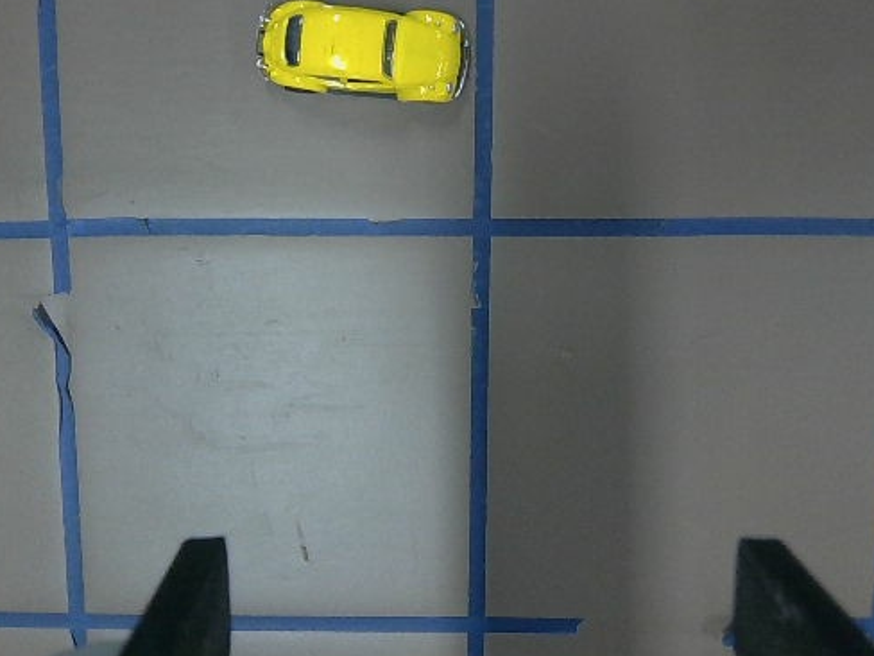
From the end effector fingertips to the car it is 32 centimeters.
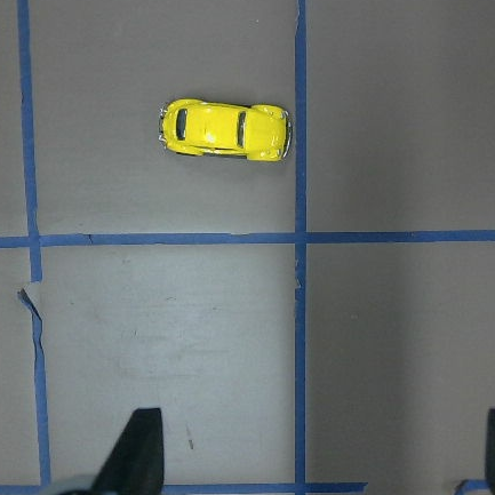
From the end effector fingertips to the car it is 32 centimeters.
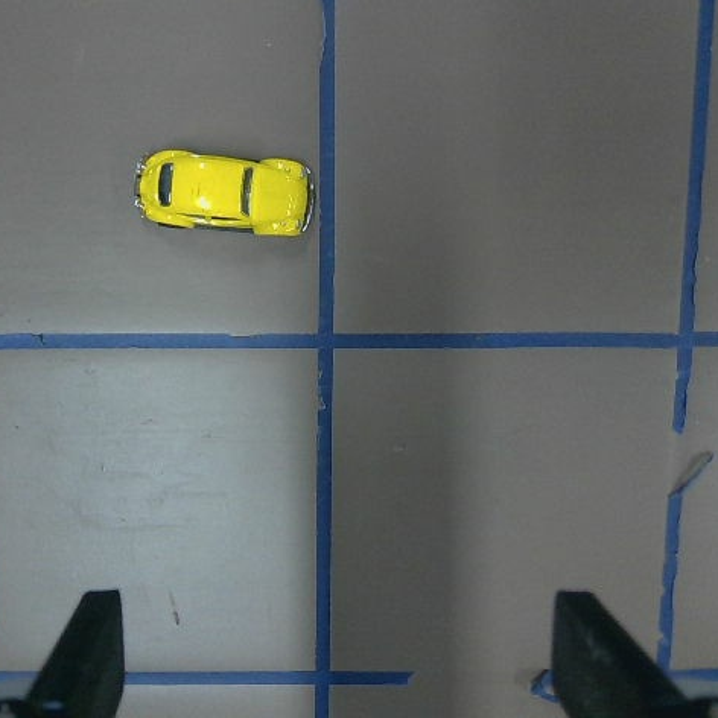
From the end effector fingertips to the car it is 32 centimeters.
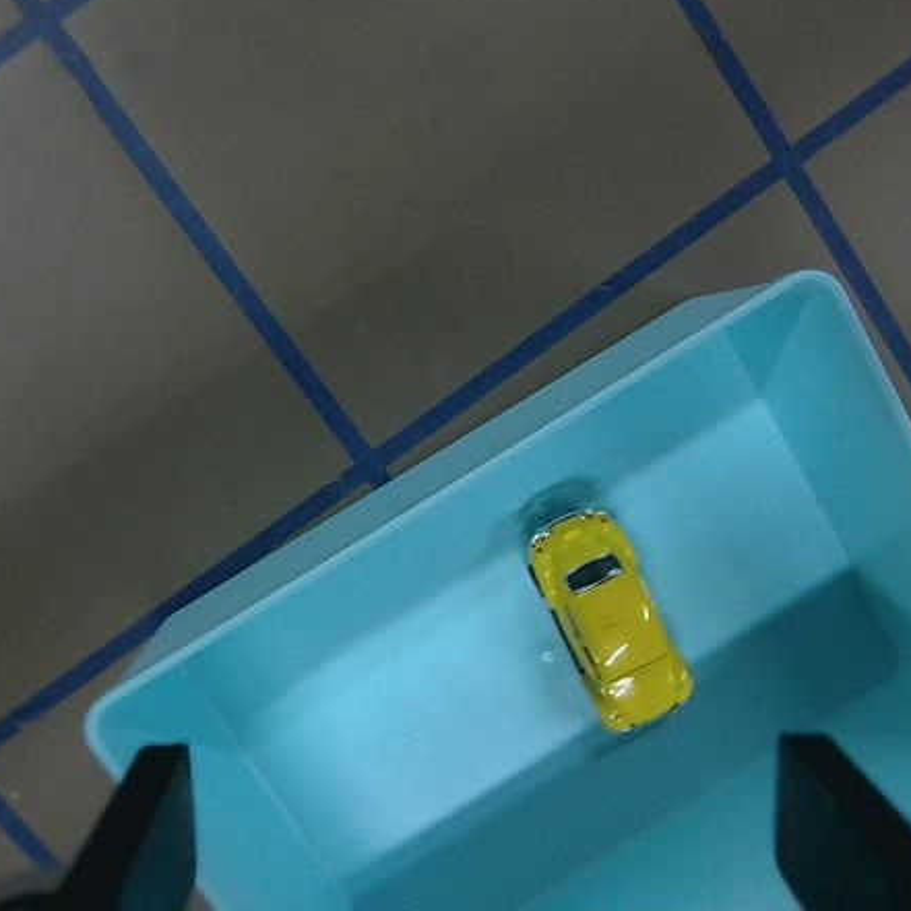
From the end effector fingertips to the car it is 27 centimeters.
